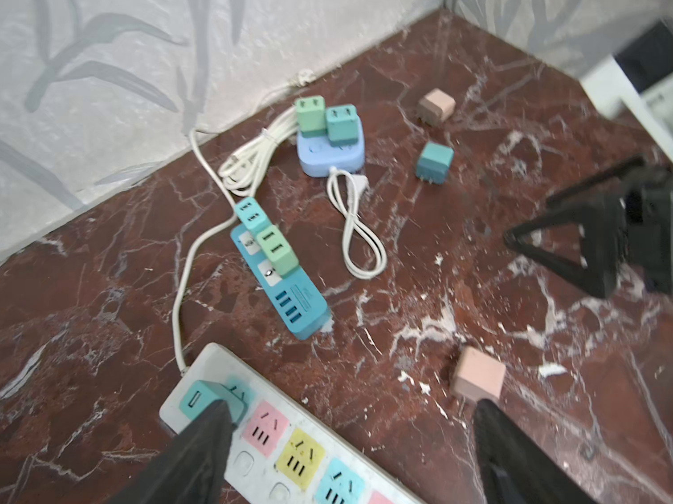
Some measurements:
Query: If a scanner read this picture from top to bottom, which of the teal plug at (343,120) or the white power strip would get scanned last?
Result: the white power strip
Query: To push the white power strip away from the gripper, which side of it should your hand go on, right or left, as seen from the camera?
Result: right
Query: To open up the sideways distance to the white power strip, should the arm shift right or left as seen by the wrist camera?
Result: right
